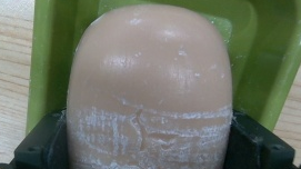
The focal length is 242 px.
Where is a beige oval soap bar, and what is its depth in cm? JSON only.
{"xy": [150, 118], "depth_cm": 7.1}
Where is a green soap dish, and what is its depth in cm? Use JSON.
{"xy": [278, 56], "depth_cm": 8.7}
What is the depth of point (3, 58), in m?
0.114
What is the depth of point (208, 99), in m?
0.072
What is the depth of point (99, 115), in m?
0.072
